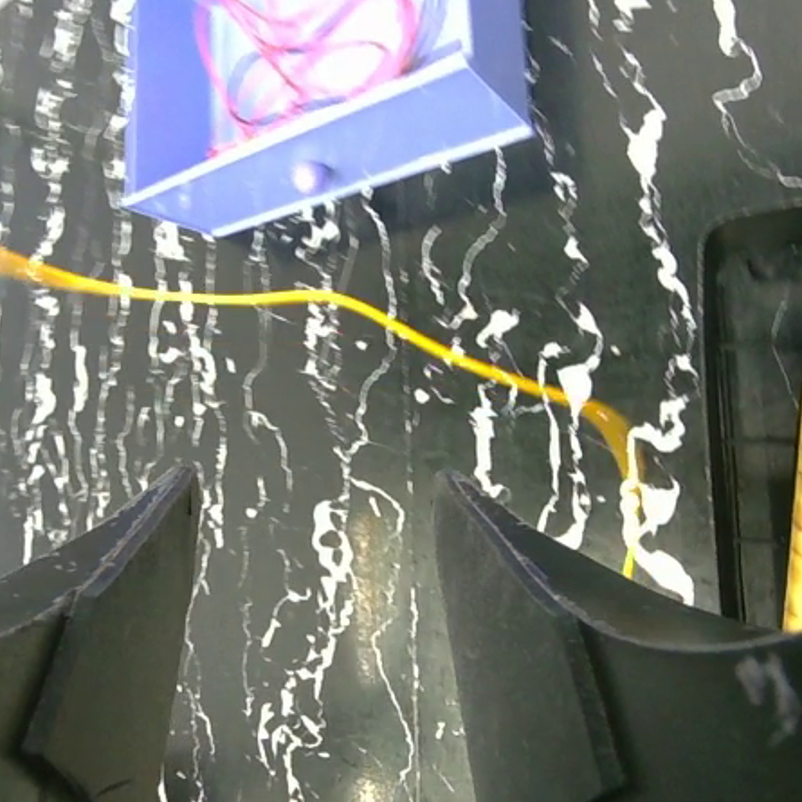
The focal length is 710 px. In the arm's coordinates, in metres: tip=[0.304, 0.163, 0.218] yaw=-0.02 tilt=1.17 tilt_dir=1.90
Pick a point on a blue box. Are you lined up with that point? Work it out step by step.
Blue box: at (456, 107)
Spot straight below the gripper: (615, 500)
Offset right in the image ≈ -0.040 m
Offset up in the image ≈ 0.175 m
Image right, in the arm's axes = (cos(yaw), sin(yaw)) = (cos(-0.02), sin(-0.02)) = (1.000, -0.020)
Image up, in the arm's axes = (-sin(yaw), cos(yaw)) = (0.020, 1.000)
Move = offset right * image right + offset up * image up = -0.040 * (1.000, -0.020) + 0.175 * (0.020, 1.000) = (-0.037, 0.176) m
New position = tip + move = (0.304, 0.163) + (-0.037, 0.176) = (0.267, 0.339) m
Distance to move = sqrt((-0.037)^2 + 0.176^2) = 0.180 m
Lined up (within 0.02 m)? 0.180 >= 0.02, so no
